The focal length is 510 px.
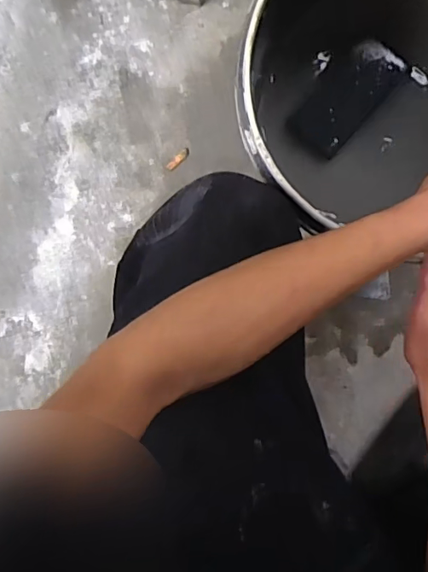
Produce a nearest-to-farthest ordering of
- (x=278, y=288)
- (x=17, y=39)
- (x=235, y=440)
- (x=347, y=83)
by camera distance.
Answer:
(x=278, y=288), (x=235, y=440), (x=347, y=83), (x=17, y=39)

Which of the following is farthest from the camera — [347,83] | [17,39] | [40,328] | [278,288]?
[40,328]

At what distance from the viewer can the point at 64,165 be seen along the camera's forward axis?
2.603ft

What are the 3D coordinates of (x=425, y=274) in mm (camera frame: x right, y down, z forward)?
(164, -9, 395)

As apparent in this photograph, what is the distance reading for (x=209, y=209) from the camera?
396 millimetres

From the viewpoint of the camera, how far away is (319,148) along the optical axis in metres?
0.591

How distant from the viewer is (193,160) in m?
0.770

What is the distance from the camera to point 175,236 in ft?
1.341

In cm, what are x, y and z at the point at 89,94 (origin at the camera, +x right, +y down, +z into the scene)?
(-19.1, -29.4, 77.2)

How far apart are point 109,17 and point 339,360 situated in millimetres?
628

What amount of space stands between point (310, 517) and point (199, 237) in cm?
26.3

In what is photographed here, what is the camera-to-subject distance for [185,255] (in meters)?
0.402

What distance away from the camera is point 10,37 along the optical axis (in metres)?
0.768

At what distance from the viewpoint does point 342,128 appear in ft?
1.900

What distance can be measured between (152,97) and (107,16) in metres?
0.135

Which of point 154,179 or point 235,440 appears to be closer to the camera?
point 235,440

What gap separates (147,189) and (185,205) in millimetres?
392

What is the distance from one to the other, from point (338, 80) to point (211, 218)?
11.35 inches

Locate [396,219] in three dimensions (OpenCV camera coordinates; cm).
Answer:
(12.0, -4.4, 33.4)

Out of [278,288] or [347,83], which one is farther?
[347,83]

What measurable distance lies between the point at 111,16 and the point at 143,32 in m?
0.054

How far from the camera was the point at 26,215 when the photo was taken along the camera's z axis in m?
0.819

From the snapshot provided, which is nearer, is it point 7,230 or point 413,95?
point 413,95
